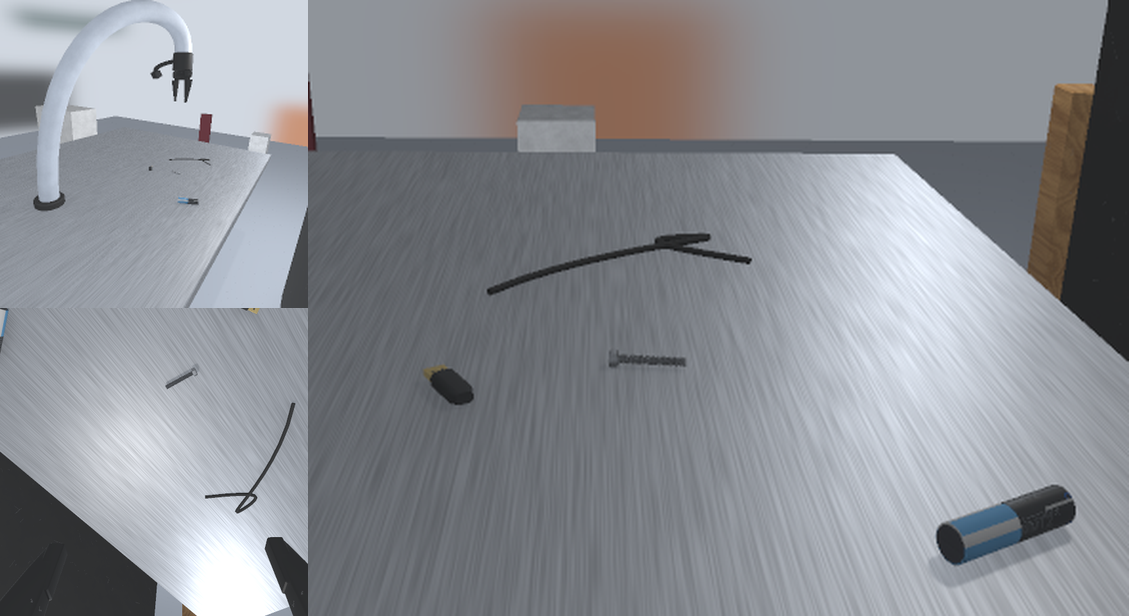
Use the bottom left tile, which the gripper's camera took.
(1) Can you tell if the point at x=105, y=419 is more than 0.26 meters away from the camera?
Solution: Yes
